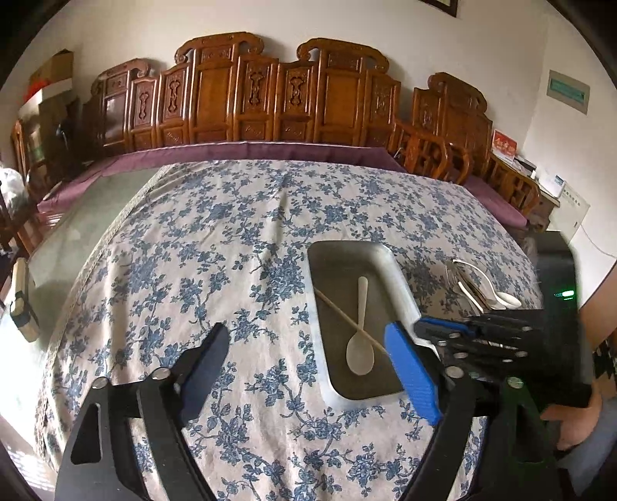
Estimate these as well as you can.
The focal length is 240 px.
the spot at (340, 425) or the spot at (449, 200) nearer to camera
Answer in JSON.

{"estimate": "spot at (340, 425)"}

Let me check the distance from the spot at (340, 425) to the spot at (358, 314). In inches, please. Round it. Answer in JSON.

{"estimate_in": 6}

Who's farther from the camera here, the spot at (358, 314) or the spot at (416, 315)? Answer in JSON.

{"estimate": "spot at (358, 314)"}

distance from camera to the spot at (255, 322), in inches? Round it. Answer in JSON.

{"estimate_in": 11}

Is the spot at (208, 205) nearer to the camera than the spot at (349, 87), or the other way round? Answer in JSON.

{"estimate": "spot at (208, 205)"}

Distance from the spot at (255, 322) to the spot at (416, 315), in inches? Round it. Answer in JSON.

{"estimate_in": 8}

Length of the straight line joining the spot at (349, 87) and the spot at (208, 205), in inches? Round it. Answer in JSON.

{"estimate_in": 44}

